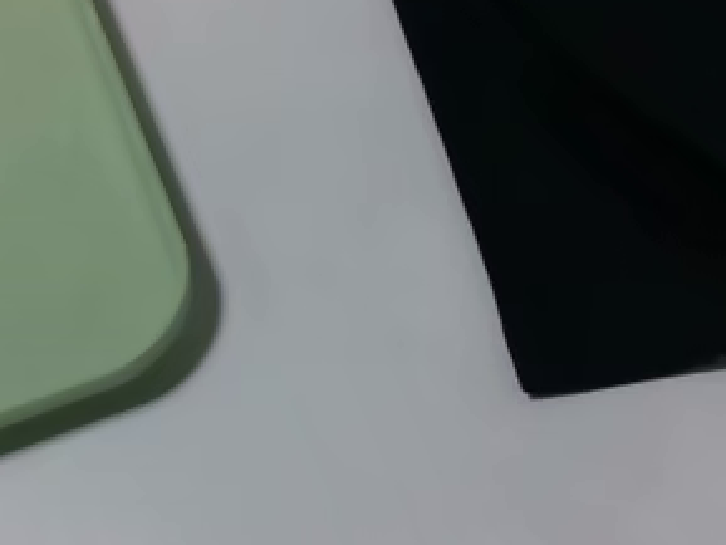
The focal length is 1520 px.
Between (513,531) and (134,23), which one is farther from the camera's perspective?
(134,23)

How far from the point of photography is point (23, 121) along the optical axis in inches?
18.52

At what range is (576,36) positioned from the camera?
45.1 centimetres

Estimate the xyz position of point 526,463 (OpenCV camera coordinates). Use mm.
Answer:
(42, 49, 393)

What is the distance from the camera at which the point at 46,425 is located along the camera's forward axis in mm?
412

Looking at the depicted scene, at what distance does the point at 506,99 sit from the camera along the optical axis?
0.446 m

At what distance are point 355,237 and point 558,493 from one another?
97 millimetres

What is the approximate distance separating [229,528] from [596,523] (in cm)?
9.3

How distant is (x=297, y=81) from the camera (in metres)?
0.470

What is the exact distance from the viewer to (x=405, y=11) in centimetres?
47.1

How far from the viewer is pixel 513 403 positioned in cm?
40.3

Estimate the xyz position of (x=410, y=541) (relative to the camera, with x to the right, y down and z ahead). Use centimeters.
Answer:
(1.2, 6.8, 38.4)

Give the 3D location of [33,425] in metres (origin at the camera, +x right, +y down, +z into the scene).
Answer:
(-0.090, 0.042, 0.412)

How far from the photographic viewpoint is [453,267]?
42.8 cm

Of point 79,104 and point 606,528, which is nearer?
point 606,528

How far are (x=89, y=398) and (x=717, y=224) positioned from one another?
17.6cm

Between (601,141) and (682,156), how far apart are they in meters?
0.022

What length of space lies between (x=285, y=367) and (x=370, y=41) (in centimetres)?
11.7

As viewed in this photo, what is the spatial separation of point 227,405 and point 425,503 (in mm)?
61

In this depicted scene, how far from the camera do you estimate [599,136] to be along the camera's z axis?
434 mm
